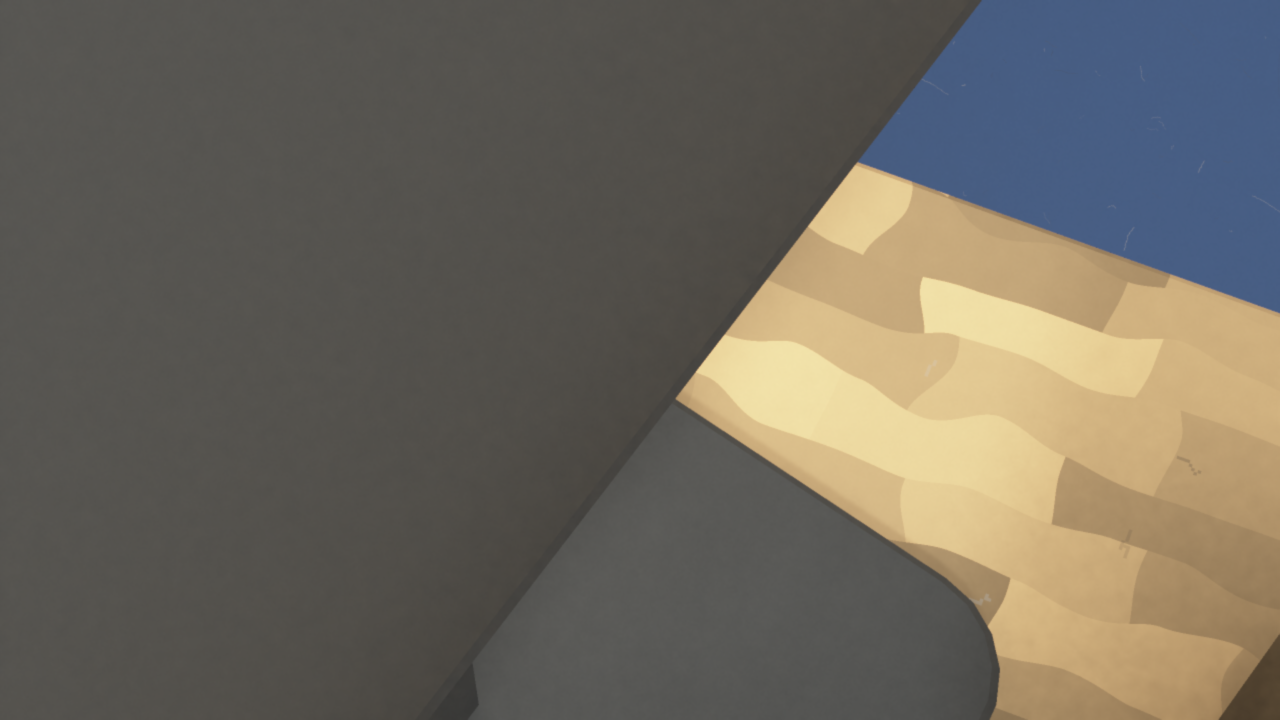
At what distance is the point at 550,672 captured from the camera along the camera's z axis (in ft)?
1.972

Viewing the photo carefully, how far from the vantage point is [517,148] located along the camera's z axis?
1.227ft

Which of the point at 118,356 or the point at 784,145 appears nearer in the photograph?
the point at 118,356

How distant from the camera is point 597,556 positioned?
2.007 ft

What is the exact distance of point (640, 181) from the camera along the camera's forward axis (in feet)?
1.428

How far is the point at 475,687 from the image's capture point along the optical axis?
1.922ft

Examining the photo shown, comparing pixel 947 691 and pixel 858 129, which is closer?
pixel 858 129

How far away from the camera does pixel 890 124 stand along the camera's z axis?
1.386 m

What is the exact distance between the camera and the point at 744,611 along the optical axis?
23.90 inches

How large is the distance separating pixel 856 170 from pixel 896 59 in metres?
0.119

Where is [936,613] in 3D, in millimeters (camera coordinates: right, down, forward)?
(64, 55, 607)

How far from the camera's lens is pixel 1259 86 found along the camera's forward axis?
1.396m

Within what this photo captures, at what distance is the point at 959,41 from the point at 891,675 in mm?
841

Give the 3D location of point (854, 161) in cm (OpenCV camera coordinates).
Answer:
(4.3, -4.0, 56.5)

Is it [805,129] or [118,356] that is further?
[805,129]

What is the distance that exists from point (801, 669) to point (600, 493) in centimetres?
8.7

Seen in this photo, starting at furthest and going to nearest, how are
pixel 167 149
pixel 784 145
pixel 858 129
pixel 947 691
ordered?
pixel 947 691, pixel 858 129, pixel 784 145, pixel 167 149

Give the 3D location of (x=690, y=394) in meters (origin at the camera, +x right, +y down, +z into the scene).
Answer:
(0.011, 0.008, 0.638)

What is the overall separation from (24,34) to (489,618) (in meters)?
0.285

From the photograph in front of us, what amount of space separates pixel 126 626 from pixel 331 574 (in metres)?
0.066

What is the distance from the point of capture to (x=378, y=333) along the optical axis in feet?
1.208

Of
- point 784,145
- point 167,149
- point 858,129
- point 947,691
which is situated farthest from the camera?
point 947,691

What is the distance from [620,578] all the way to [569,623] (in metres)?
0.015
